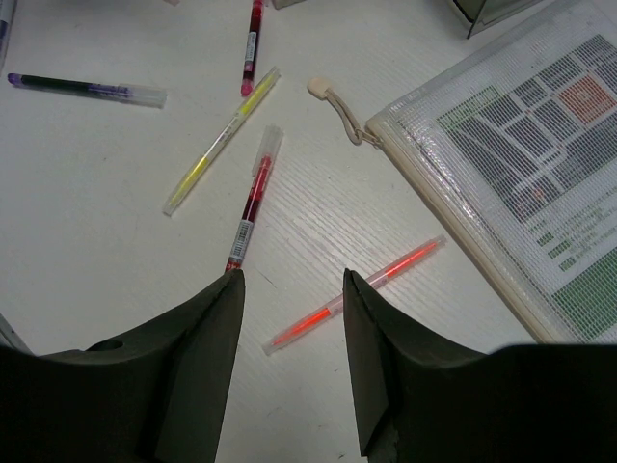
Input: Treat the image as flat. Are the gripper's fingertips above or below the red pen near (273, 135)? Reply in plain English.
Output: In the image, the gripper's fingertips are below the red pen near (273, 135).
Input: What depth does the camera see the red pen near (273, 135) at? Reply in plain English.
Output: It's roughly 30.7 centimeters from the lens.
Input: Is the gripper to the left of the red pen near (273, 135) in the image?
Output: No.
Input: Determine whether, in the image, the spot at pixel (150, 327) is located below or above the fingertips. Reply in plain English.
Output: In the image, the spot at pixel (150, 327) is below the fingertips.
